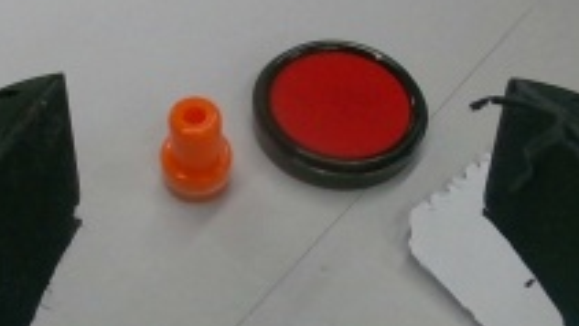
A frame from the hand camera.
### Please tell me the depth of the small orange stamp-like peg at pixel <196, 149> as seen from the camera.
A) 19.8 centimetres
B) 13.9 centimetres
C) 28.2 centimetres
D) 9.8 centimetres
A

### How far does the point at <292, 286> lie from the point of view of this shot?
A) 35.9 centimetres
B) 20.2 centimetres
B

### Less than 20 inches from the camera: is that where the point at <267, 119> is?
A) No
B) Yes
B

